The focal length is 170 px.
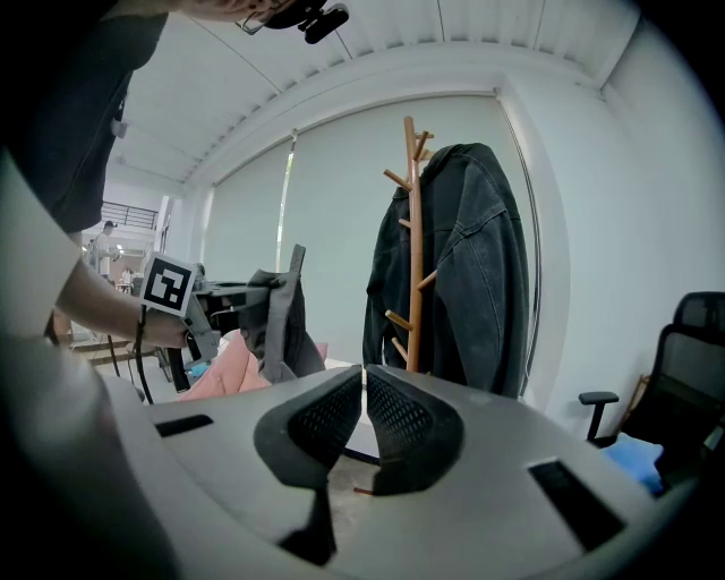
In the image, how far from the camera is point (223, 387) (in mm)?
712

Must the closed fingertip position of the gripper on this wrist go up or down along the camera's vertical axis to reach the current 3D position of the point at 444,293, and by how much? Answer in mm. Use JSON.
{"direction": "up", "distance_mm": 41}

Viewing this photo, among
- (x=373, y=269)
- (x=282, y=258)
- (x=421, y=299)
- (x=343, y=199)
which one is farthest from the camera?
(x=282, y=258)

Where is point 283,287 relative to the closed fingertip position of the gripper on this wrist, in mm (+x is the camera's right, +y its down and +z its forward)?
(-111, -52, 132)

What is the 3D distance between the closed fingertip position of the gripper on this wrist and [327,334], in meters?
1.139

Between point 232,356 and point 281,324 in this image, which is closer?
point 281,324

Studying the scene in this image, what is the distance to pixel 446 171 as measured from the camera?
35.8 cm

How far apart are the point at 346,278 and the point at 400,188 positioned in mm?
697

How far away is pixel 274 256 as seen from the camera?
139.4 cm

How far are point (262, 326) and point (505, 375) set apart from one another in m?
0.397

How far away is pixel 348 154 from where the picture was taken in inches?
44.94

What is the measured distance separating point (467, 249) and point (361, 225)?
3.053 feet

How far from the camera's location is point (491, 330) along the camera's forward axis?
220mm

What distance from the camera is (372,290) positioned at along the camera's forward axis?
61.9cm

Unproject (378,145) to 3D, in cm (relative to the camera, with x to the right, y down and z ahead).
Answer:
(11.1, -104.2, 105.3)

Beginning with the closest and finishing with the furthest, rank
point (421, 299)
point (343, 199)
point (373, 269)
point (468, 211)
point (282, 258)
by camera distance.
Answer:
point (468, 211) < point (421, 299) < point (373, 269) < point (343, 199) < point (282, 258)

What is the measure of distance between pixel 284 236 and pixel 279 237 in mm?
76

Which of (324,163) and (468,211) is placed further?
(324,163)

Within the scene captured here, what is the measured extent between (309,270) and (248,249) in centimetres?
88.5

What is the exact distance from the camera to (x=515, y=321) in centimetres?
20.6

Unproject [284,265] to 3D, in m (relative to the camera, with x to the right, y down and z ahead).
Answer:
(-0.656, -0.175, 1.343)

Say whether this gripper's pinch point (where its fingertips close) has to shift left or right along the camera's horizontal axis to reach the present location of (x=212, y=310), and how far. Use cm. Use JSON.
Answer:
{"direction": "left", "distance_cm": 19.7}

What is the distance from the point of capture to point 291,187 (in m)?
1.347

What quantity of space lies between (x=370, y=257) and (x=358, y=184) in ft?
1.811

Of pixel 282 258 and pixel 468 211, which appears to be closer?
pixel 468 211

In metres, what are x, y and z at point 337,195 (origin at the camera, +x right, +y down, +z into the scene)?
(-0.198, -0.673, 1.168)

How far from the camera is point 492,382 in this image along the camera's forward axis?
0.216m
